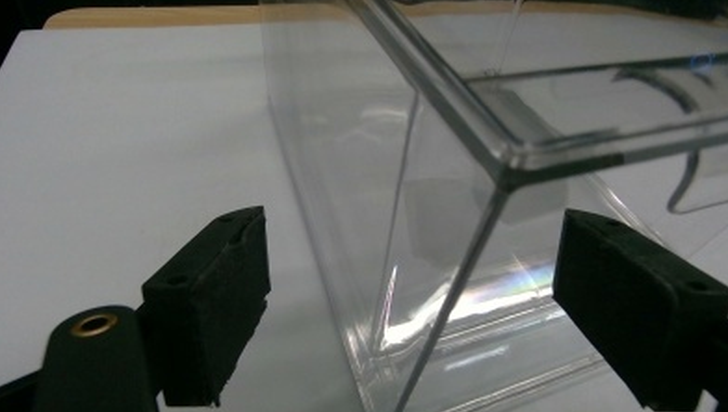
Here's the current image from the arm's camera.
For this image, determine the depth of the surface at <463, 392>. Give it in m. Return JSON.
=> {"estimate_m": 0.132}
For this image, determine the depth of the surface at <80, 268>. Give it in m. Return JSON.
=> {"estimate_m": 0.152}
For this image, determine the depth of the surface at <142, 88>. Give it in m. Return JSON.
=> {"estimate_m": 0.234}
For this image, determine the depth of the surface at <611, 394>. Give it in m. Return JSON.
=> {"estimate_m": 0.134}
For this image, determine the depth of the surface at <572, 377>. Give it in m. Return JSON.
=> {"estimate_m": 0.137}
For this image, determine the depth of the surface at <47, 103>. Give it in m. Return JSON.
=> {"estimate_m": 0.217}
